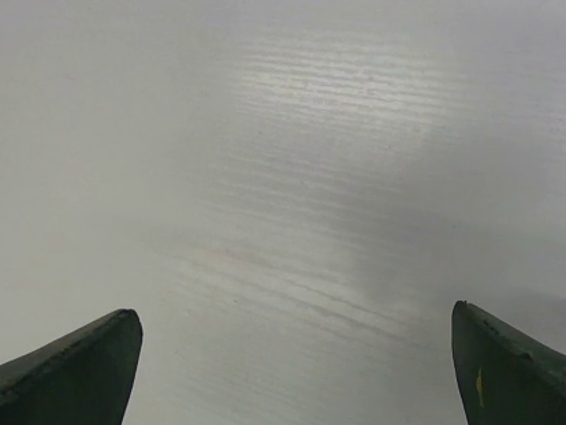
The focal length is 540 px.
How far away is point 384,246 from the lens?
204 mm

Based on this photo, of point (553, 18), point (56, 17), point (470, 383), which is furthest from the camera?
point (56, 17)

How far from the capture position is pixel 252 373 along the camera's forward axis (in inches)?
9.27

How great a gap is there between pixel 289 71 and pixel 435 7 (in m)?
0.06

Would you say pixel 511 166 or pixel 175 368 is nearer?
pixel 511 166

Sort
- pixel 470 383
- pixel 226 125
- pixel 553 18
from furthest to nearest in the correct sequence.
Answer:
pixel 226 125
pixel 553 18
pixel 470 383

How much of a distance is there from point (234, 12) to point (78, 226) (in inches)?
5.04

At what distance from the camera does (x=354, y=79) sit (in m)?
0.20

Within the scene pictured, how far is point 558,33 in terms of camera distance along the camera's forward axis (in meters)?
0.17

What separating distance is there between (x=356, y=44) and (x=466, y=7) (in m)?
0.04

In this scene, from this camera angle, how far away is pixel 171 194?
245 mm

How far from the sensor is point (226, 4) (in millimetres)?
224

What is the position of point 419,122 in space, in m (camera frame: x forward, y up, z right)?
(0.195, 0.032, 0.049)

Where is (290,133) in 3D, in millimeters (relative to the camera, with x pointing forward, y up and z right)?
(217, 31, 3)

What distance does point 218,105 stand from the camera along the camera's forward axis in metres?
0.23

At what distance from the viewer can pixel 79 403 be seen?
11.1 centimetres

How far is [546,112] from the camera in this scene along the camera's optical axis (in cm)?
17.6

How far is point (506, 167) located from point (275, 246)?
95mm

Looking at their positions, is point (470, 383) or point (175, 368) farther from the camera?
point (175, 368)

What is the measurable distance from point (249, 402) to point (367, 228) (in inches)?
3.81

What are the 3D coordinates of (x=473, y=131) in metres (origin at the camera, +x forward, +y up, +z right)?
(0.187, 0.028, 0.066)

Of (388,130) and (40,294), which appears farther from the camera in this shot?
(40,294)

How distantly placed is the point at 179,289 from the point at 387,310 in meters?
0.10
